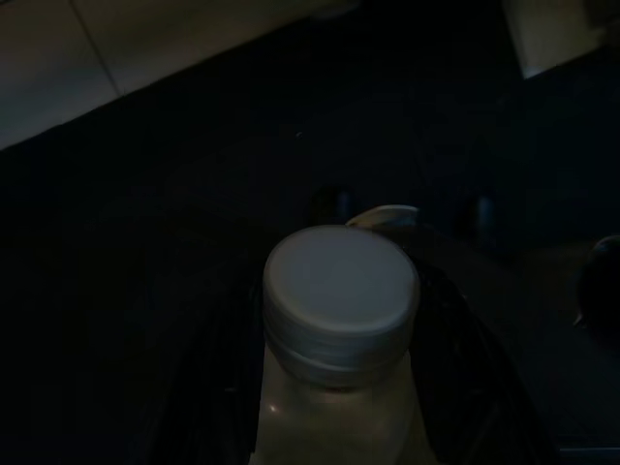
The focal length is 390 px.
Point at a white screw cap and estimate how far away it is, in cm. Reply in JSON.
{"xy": [340, 294], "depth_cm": 7.9}
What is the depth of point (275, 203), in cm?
55.0
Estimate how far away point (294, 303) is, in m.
0.077
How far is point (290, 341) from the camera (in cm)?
7.8
